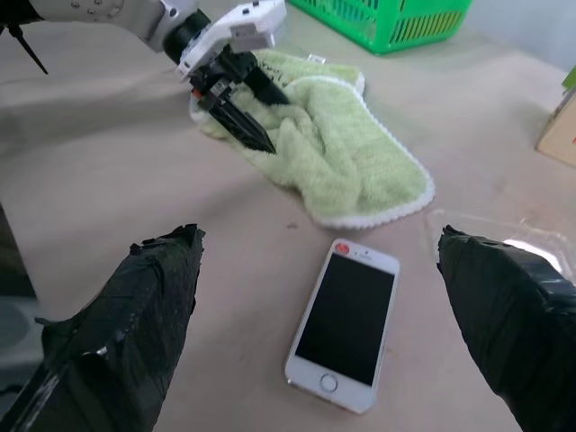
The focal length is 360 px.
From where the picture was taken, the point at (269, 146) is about 0.333 m away.
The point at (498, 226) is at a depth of 0.296 m.
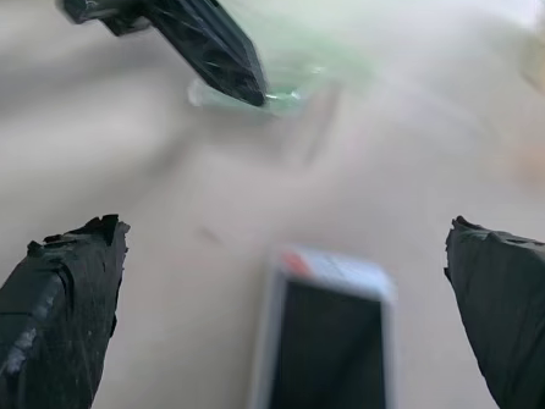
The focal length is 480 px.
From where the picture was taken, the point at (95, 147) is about 0.249 m away.
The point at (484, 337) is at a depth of 0.088 m.
